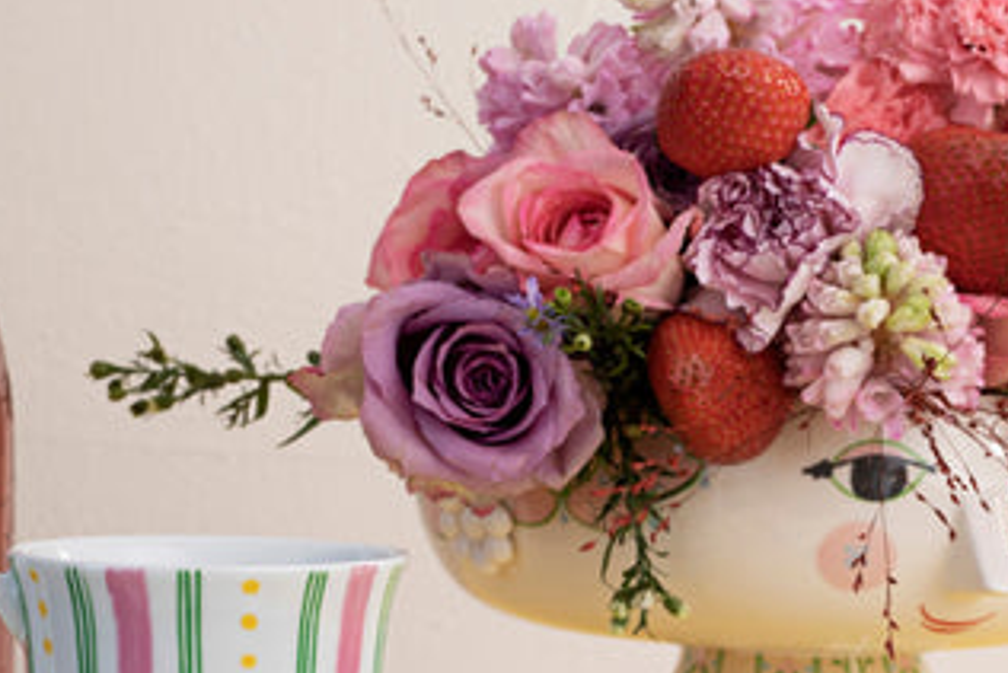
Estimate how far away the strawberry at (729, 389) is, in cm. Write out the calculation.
Endpoints: (719, 323), (719, 466)
Physical size ≈ 3.6 cm
Apparent size = 466 - 323 = 143 px
Focal length ≈ 4160 px
Distance = focal length * physical size / apparent size = 4160 * 3.6 / 143 = 104.7 cm
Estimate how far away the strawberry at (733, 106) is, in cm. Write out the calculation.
Endpoints: (656, 113), (811, 113)
Physical size ≈ 4.0 cm
Apparent size = 811 - 656 = 155 px
Distance = focal length * physical size / apparent size = 4160 * 4.0 / 155 = 107.4 cm
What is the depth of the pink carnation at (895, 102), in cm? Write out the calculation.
Endpoints: (850, 68), (946, 124)
Physical size ≈ 2.9 cm
Apparent size = sqrt((946 - 850)^2 + (124 - 68)^2) = 111 px
Distance = focal length * physical size / apparent size = 4160 * 2.9 / 111 = 108.7 cm
